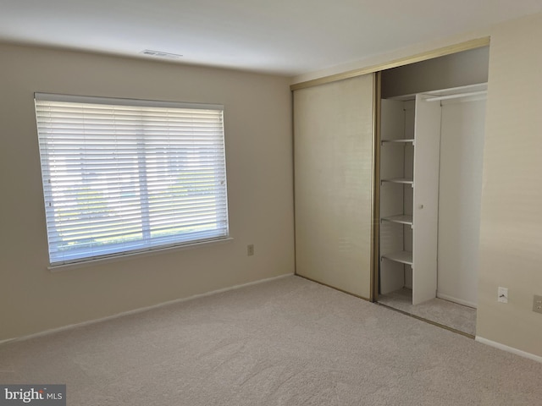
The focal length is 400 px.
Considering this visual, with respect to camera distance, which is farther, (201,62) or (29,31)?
(201,62)

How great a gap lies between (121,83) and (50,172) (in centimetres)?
95

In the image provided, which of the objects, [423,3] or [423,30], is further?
[423,30]

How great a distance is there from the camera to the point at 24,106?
3057 mm

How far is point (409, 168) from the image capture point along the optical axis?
411cm

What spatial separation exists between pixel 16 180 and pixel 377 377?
2955mm

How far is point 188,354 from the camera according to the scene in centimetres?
292

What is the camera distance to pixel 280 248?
15.3 ft

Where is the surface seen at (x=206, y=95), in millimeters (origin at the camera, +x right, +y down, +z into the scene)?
(-630, -1049, 3920)

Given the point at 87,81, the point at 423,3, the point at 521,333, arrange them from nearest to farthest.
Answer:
the point at 423,3, the point at 521,333, the point at 87,81

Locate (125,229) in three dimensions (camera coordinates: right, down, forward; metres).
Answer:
(-1.30, 0.24, 3.60)

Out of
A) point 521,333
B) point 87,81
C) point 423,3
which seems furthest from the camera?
point 87,81

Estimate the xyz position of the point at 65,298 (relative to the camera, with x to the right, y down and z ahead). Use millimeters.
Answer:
(-1704, 790, 3346)

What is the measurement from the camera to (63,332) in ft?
10.8

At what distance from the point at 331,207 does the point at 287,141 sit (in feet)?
3.03

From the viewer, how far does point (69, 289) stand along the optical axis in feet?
11.0

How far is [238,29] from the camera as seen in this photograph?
2.68m

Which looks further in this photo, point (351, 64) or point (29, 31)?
point (351, 64)

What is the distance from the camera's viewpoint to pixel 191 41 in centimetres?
294

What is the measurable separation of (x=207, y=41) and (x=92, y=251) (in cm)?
198

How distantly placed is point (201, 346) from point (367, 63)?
9.11ft

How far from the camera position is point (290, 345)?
303cm

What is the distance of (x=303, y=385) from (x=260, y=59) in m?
2.65
